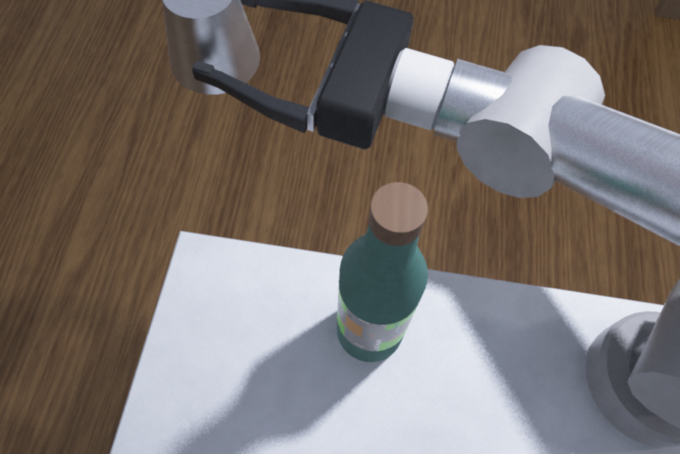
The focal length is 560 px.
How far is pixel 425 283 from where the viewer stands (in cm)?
37.2

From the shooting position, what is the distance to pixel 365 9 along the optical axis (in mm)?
461

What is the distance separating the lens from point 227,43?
1.512ft

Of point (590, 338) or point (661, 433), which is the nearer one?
point (661, 433)

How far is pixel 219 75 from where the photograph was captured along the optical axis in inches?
17.74

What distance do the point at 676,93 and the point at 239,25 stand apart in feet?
5.722

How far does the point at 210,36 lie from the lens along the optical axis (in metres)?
0.448

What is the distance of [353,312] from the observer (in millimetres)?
386

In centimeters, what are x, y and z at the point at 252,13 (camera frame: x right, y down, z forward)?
(-29.2, -71.4, 187.6)

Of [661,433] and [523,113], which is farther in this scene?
[661,433]

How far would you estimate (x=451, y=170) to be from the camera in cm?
162.0

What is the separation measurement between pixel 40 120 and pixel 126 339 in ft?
2.457

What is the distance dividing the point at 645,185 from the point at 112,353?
130.8 centimetres

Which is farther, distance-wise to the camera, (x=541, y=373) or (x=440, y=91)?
(x=541, y=373)

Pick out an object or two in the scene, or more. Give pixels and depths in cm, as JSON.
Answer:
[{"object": "cup", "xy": [209, 40], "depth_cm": 45.1}]

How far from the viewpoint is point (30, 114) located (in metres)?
1.678

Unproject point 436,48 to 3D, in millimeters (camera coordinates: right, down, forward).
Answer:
(314, -579, 1823)

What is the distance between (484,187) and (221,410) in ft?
4.152
